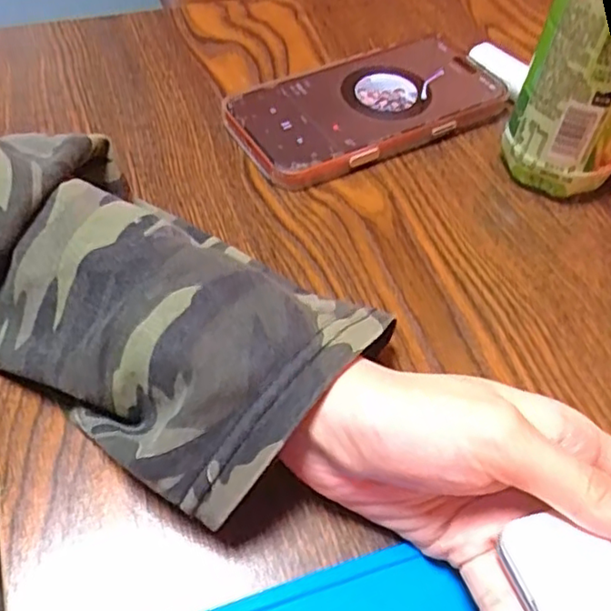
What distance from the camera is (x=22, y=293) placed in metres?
0.242

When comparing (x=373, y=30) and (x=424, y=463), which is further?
(x=373, y=30)

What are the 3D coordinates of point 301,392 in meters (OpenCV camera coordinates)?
(-0.001, 0.027, 0.201)

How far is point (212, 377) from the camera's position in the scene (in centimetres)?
20.2

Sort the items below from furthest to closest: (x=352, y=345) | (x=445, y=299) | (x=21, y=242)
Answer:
1. (x=445, y=299)
2. (x=21, y=242)
3. (x=352, y=345)

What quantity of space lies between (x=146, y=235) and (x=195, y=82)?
19.7 centimetres

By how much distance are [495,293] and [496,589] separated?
0.152 meters

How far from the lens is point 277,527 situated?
0.234 metres

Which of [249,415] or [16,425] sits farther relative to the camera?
[16,425]

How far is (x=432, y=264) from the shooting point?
1.042ft

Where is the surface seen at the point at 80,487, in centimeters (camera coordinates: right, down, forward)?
(-8.3, 6.8, 23.8)

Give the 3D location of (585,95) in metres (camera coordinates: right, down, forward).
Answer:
(0.132, -0.099, 0.303)

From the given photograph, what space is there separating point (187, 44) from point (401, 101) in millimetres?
154

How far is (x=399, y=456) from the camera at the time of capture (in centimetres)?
19.0

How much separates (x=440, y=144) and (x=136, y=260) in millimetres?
220

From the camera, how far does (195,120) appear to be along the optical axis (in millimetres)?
372

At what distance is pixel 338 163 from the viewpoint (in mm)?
348

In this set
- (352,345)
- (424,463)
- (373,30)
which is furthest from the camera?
(373,30)

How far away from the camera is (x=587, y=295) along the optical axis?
31.1 centimetres

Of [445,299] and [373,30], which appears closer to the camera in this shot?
[445,299]

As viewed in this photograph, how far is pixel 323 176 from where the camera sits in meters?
0.351

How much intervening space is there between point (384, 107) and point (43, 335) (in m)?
0.237

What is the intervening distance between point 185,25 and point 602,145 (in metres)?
0.284
